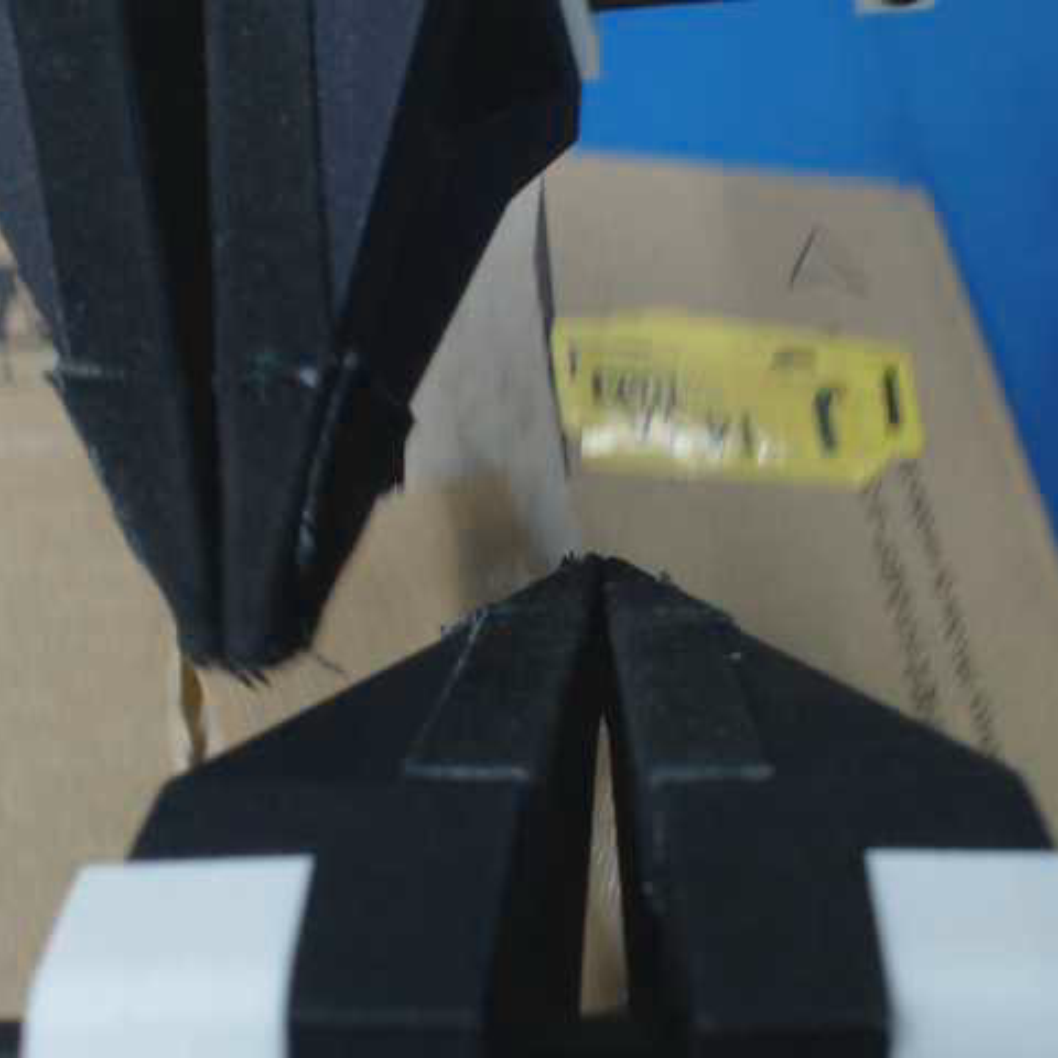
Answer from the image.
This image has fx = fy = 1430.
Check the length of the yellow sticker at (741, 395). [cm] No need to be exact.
6 cm.
